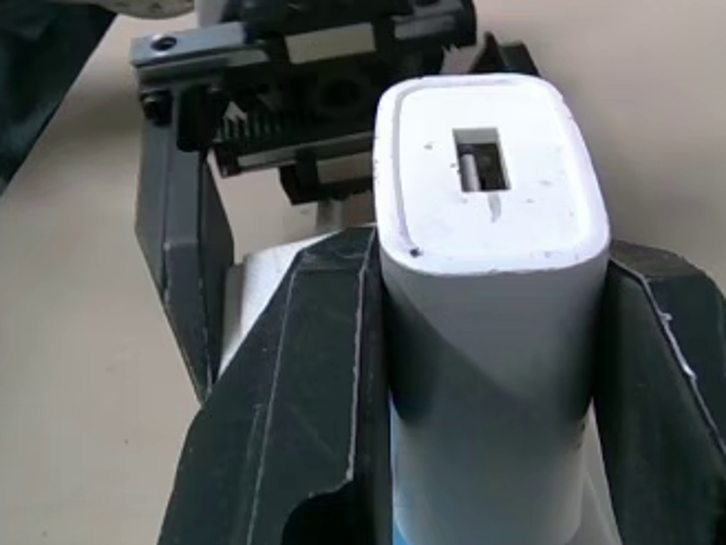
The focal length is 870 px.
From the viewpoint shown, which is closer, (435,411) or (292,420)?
(292,420)

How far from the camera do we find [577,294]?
0.264ft

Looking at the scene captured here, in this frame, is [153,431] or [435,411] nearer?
[435,411]

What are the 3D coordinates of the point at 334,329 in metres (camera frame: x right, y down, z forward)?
(-0.002, 0.005, 0.077)

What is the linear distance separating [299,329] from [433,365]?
1.6cm

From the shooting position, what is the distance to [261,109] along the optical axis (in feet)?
0.659

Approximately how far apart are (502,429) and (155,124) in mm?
123

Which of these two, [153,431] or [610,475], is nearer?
[610,475]

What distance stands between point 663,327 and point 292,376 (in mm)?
31

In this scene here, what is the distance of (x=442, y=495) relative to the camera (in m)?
0.099

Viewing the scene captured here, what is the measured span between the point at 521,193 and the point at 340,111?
0.120m

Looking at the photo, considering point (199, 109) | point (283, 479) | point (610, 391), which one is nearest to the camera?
point (283, 479)

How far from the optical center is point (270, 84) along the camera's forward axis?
194 mm

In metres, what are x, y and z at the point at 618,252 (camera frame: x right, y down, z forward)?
(0.026, -0.002, 0.089)

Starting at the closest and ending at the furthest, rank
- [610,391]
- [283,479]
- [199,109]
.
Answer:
[283,479], [610,391], [199,109]

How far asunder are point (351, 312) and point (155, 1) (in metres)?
0.230

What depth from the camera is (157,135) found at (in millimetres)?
185

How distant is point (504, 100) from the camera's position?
0.098 meters

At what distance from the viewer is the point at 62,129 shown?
0.338 m

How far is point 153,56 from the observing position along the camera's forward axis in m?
0.184

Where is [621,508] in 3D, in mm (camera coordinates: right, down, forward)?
(25, 22, 85)

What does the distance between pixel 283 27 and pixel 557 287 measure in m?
0.116

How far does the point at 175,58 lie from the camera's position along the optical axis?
18.4 cm
